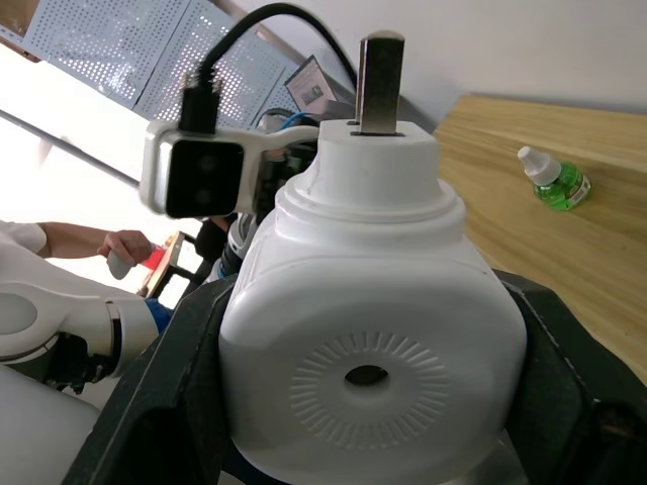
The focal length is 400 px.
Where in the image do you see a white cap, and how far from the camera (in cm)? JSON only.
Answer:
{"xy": [540, 166], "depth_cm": 41.0}

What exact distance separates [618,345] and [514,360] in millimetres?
367

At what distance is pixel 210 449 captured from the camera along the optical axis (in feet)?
0.218

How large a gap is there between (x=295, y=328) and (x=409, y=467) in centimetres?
4.2

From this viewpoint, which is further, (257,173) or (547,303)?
(257,173)

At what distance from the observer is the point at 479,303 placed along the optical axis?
65 millimetres

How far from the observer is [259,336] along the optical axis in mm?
65

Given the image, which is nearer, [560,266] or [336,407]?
[336,407]

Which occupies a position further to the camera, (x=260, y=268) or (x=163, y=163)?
(x=163, y=163)

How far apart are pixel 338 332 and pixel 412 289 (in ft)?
0.047

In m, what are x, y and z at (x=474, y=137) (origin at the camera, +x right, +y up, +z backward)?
(0.252, 0.169, -0.651)

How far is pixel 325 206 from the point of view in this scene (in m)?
0.069

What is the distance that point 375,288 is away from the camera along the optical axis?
6.4 centimetres

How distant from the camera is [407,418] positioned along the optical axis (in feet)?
0.246

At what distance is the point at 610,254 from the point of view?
38.4 cm

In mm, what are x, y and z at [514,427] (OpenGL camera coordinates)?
(37, -36, -75)

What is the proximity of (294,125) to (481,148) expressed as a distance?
475mm

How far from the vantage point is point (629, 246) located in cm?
37.2
